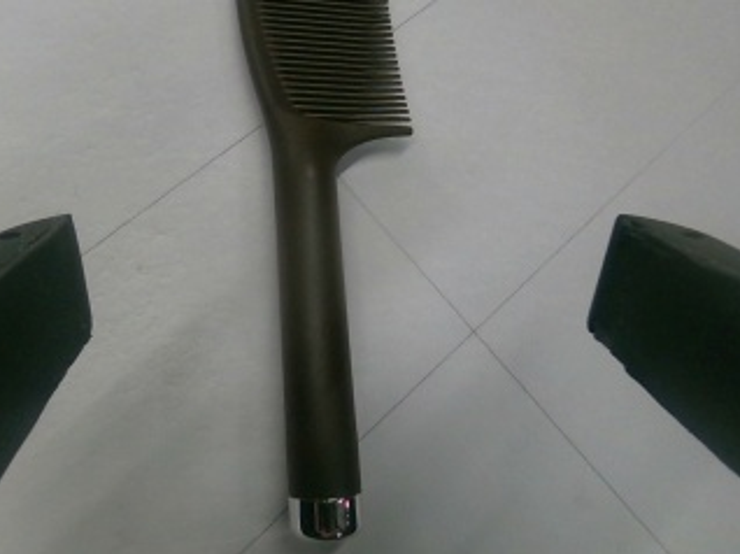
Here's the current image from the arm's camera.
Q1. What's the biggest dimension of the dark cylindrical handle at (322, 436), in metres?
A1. 0.097 metres

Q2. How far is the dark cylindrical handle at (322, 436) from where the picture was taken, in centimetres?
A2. 13.3 centimetres

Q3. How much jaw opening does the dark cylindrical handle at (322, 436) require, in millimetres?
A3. 18 millimetres

